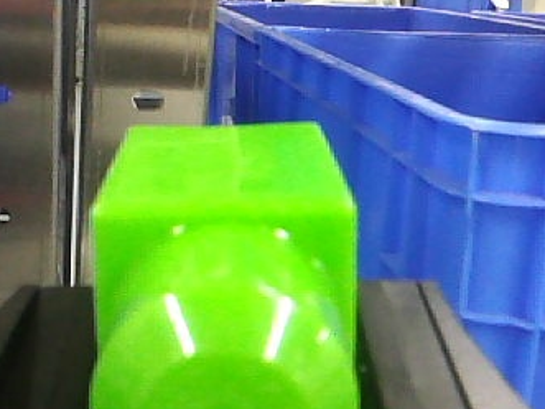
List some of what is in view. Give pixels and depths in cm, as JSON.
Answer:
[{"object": "large blue bin", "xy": [494, 241], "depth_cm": 31.8}, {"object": "steel post", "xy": [139, 18], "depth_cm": 28.6}, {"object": "bright green block", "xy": [218, 325], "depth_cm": 8.1}]

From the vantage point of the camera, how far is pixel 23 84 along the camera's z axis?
0.283 m

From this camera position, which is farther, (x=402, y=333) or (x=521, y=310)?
(x=521, y=310)

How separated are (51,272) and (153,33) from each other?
10.3cm

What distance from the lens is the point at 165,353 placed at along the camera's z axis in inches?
3.16

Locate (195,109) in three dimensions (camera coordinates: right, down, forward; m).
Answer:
(-0.029, -0.036, 0.306)

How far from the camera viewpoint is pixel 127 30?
287 millimetres

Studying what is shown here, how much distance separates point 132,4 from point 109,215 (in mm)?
211

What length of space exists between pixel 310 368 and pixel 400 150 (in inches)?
11.38

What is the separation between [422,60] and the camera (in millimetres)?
706

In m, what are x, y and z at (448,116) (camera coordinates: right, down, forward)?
(0.067, -0.034, 0.312)

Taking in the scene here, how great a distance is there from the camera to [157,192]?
9.2 cm

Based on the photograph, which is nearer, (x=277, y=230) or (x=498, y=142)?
(x=277, y=230)

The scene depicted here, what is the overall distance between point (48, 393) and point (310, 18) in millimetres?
1044

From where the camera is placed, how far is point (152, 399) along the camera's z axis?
0.081 meters

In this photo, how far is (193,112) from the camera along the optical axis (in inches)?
12.08

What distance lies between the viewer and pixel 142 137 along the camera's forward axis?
0.111 meters

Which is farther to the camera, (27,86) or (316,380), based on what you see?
(27,86)
